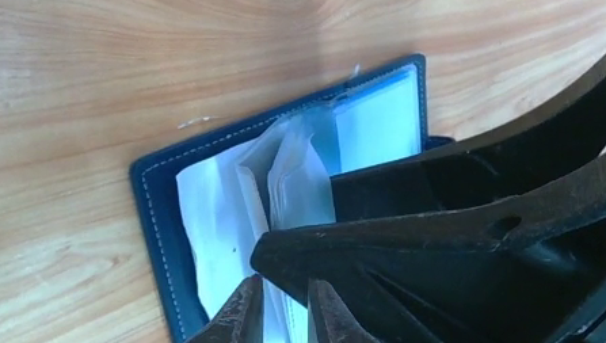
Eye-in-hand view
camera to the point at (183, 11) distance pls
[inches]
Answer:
Approx. 7.4 inches
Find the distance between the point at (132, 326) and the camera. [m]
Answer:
Approx. 0.193 meters
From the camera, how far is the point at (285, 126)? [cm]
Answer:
Approx. 21.9 centimeters
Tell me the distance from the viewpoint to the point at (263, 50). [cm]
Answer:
Approx. 21.4 centimeters
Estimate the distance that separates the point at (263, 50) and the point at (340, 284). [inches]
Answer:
Approx. 3.6 inches
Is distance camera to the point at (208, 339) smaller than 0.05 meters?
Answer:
No
